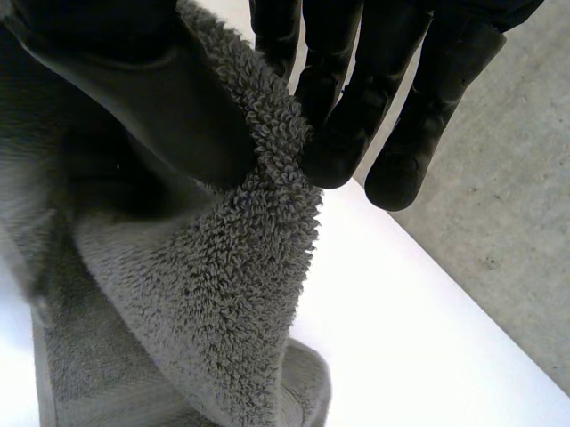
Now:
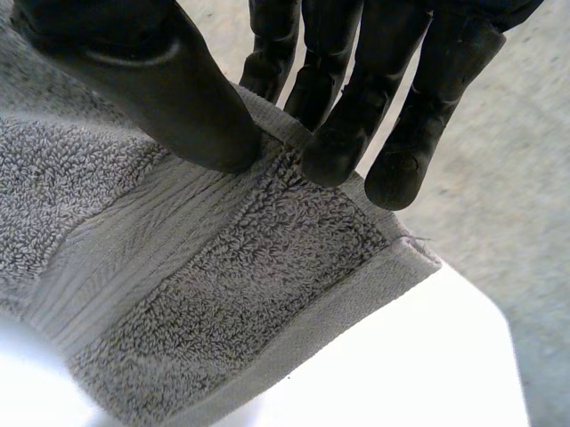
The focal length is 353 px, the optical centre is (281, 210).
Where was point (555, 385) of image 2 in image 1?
out of view
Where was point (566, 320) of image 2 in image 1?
out of view
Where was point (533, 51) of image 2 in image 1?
out of view
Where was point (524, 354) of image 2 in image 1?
out of view
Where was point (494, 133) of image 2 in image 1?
out of view
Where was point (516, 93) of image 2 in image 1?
out of view
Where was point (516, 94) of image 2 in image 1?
out of view
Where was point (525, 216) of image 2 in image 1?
out of view
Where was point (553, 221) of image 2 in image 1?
out of view
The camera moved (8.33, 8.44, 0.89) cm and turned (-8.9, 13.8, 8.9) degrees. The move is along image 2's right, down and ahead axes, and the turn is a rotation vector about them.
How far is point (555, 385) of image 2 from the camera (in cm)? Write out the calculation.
Match in image 1: out of view, so can't triangulate
Depth ≈ 67.5 cm
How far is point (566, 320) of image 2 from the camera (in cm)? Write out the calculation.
Match in image 1: out of view, so can't triangulate
Depth ≈ 63.1 cm
